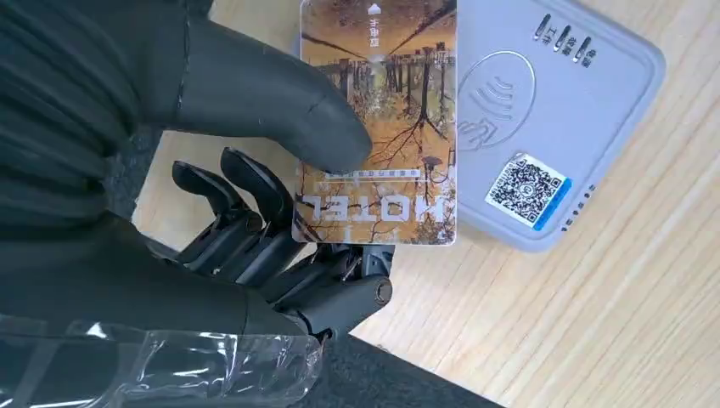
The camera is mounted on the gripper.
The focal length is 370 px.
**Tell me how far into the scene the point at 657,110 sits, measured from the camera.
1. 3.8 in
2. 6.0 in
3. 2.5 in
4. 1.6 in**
2.

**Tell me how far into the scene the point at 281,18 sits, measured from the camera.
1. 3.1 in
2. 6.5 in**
2.

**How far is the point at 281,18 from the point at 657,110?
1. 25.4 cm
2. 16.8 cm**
2.

